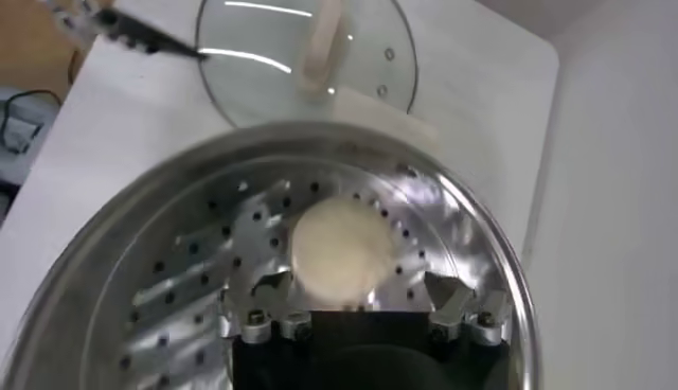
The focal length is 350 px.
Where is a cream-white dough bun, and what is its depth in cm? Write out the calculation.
Position in the image: (341, 249)
Endpoints: (299, 288), (380, 213)
Size in pixels = sqrt((380 - 299)**2 + (288 - 213)**2) = 110 px
Physical size ~ 7.9 cm
Distance = focal length * physical size / size in pixels = 350 * 7.9 / 110 = 25.1 cm
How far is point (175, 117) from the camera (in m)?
0.392
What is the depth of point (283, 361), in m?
0.131
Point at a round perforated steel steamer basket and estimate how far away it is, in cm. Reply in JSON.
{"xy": [192, 265], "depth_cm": 24.5}
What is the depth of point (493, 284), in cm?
23.8
